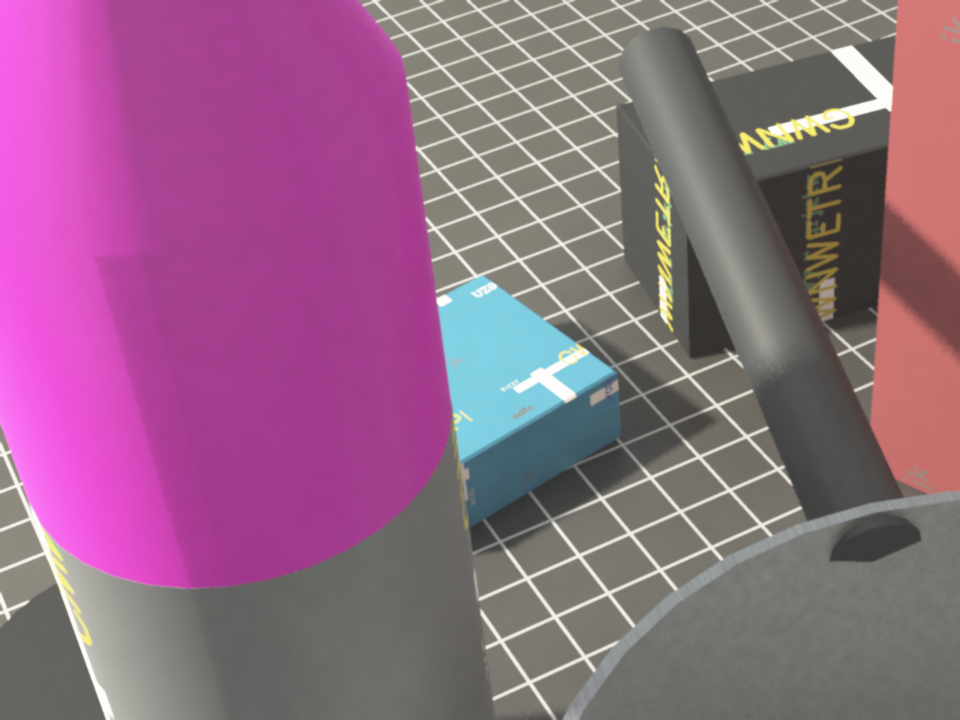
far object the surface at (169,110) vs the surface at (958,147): surface at (958,147)
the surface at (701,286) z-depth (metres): 0.586
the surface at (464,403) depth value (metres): 0.554
